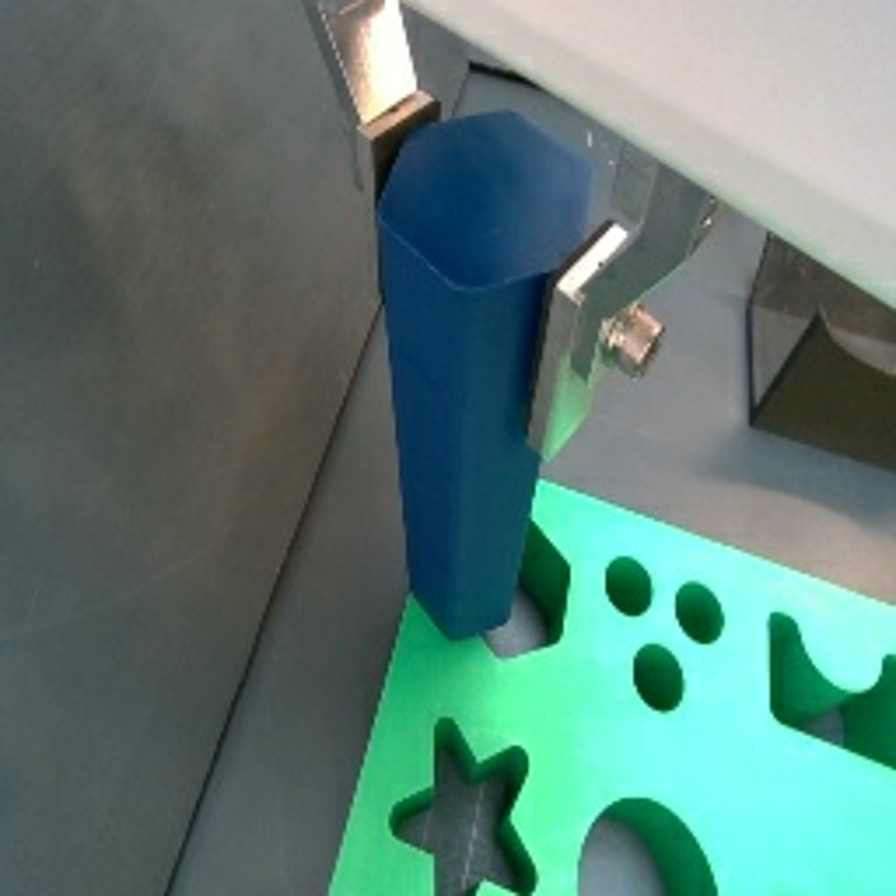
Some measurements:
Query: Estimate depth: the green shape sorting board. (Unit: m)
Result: 0.224 metres
